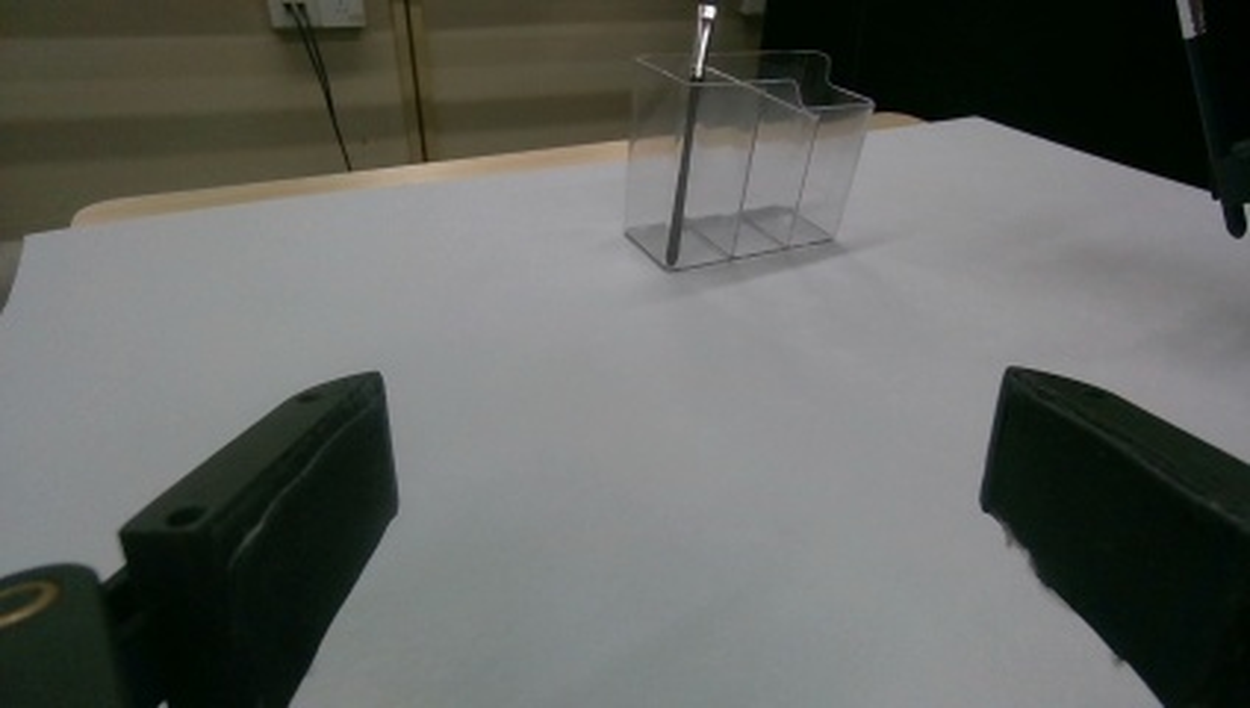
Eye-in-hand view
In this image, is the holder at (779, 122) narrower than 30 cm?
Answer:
yes
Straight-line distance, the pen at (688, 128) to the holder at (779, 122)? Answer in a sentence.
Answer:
I get 5.4 cm.
